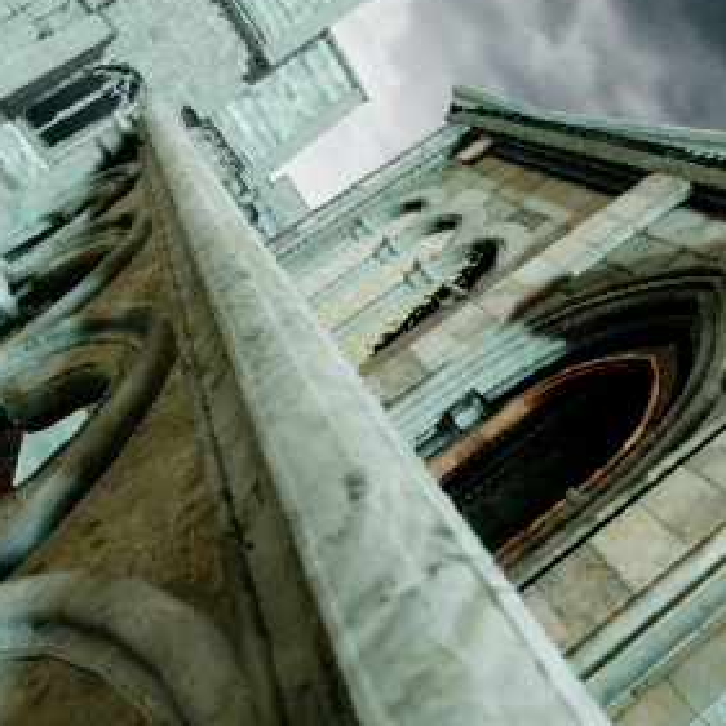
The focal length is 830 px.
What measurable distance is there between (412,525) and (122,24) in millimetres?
33803

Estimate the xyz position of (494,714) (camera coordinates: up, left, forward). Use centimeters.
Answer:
(-16, -6, 38)

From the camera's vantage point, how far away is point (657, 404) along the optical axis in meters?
4.36

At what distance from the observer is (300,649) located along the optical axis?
0.66m

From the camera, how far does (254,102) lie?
33323 mm

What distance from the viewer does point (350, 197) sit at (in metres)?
9.65

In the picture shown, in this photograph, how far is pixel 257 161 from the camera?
33.5m

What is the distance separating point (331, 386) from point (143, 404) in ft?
2.16

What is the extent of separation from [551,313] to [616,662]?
8.65ft

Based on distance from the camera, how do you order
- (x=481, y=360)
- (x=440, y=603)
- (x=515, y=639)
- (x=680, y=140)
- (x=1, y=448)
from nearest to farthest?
(x=515, y=639), (x=440, y=603), (x=1, y=448), (x=481, y=360), (x=680, y=140)

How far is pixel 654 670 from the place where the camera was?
3.08 meters

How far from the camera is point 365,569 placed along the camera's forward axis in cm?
51

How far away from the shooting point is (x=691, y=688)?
2.93 m

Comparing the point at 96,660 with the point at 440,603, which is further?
the point at 96,660

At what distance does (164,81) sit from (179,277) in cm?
3258

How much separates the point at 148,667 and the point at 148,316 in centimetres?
90

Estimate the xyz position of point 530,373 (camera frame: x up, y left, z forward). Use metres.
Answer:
(-0.06, -1.11, 5.21)

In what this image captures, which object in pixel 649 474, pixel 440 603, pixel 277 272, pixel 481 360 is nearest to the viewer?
pixel 440 603

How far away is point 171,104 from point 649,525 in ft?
104

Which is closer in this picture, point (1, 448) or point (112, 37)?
point (1, 448)

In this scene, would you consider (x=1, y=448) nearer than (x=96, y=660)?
No

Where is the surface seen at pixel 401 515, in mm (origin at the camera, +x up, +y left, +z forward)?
(-97, -29, 538)

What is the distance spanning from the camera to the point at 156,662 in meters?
0.76
